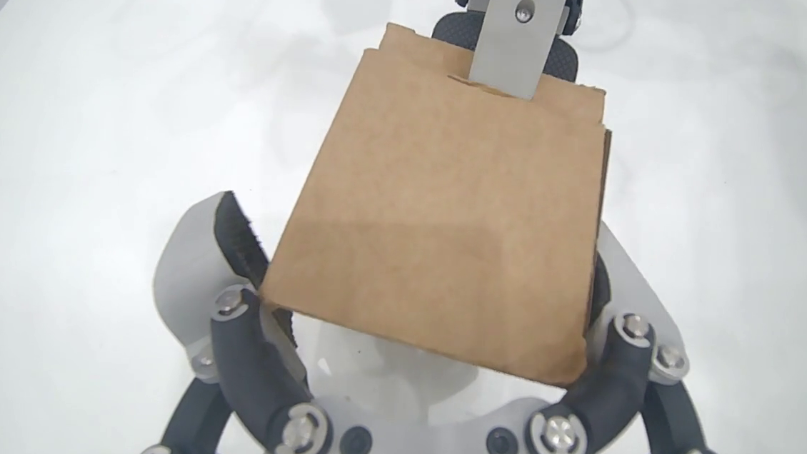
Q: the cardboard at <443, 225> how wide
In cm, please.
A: roughly 8.2 centimeters
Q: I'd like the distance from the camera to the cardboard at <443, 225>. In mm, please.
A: I'd estimate 92 millimeters.
